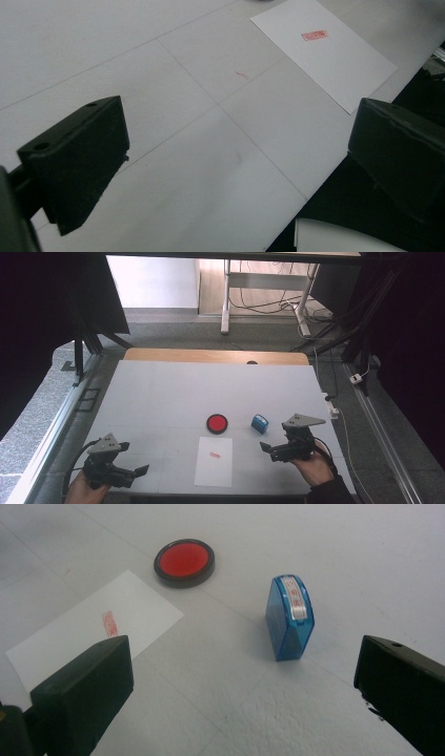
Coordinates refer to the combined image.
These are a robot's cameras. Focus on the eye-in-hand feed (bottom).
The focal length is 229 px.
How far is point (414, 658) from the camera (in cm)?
7.1
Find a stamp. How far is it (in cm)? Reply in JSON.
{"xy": [288, 616], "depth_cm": 15.3}
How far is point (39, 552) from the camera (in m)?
0.306
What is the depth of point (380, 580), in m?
0.232
